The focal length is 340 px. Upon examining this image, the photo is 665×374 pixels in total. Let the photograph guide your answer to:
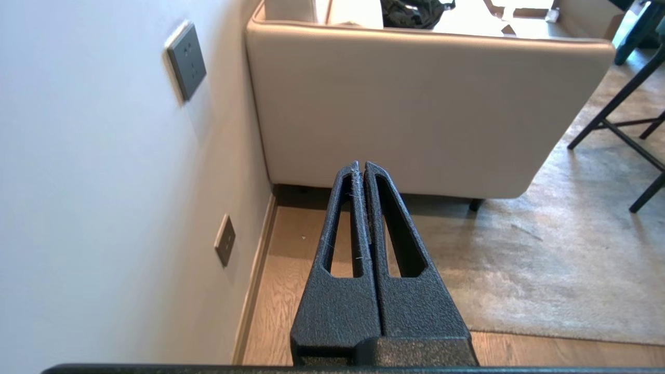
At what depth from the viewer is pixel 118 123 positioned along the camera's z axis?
367mm

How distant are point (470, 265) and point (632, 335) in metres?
0.475

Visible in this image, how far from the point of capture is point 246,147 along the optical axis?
0.862 m

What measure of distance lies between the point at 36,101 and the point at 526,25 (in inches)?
111.10

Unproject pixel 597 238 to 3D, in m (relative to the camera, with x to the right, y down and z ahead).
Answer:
(0.955, 0.159, 1.210)

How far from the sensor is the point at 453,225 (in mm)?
1223

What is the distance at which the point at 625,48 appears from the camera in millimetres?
2054

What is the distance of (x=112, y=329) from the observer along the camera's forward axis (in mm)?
386

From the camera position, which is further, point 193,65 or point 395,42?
point 395,42

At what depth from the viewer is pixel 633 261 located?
1153mm

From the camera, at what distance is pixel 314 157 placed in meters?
1.036

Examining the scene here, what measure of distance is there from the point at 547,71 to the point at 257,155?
76.0 centimetres

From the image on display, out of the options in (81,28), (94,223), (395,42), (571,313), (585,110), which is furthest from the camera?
(585,110)

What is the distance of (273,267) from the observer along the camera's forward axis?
1104mm

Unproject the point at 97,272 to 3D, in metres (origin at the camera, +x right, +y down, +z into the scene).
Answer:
(-0.245, 0.082, 0.353)

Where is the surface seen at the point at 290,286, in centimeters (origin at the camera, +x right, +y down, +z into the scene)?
(-13.1, 29.1, 106.1)

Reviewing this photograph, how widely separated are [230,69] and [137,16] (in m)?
0.319

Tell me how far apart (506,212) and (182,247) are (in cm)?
115.4

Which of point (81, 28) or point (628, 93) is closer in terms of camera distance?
point (81, 28)

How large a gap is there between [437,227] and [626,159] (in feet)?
3.297

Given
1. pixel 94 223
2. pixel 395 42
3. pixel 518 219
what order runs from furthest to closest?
pixel 518 219, pixel 395 42, pixel 94 223

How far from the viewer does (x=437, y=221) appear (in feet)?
4.040

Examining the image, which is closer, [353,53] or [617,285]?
[353,53]
